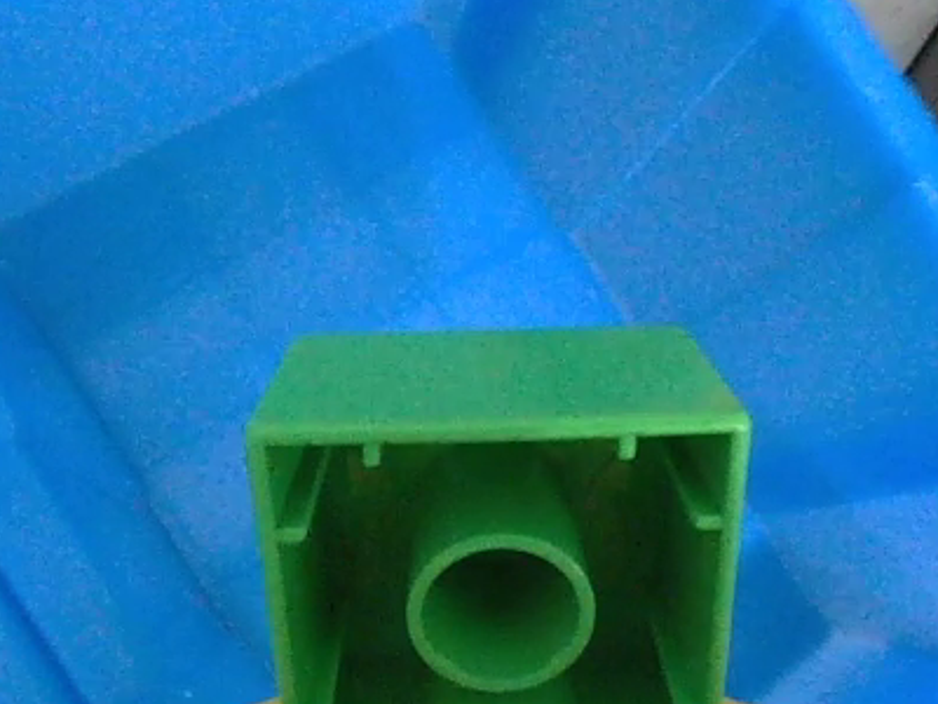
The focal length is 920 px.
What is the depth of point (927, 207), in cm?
15.0
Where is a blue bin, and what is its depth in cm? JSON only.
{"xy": [125, 113], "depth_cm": 20.8}
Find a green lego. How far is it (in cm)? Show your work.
Location: (500, 515)
Edge pixels: (275, 644), (725, 644)
Span in the image = 725 - 275 = 450 px
Real span: about 3.2 cm
Depth = focal length * real span / span in the image = 920 * 3.2 / 450 = 6.5 cm
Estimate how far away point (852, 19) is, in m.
0.151
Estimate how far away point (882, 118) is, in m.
0.149
